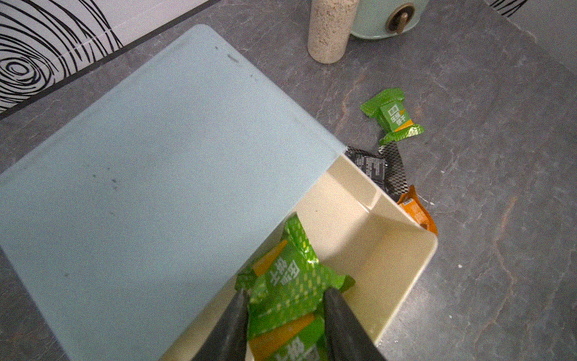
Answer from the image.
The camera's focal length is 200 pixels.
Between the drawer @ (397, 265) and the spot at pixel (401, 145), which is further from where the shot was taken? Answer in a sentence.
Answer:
It's the spot at pixel (401, 145).
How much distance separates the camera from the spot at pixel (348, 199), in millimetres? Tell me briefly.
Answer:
Looks like 165 mm.
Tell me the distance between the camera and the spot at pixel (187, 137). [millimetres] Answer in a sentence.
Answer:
I'd estimate 117 mm.
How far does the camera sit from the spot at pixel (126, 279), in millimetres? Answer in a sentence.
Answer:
I'd say 99 mm.
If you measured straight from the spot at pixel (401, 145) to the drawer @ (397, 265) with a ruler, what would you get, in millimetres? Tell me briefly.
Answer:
Estimated: 220 mm.
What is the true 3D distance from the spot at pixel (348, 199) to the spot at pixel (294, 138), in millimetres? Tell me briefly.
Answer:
Somewhere around 76 mm.
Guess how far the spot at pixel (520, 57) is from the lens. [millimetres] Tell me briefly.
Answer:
Roughly 335 mm from the viewpoint.
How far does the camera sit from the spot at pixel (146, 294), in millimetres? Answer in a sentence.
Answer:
That's 97 mm.
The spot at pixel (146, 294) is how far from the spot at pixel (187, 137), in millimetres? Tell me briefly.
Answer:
approx 78 mm
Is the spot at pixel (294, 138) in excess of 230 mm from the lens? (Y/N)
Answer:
N.
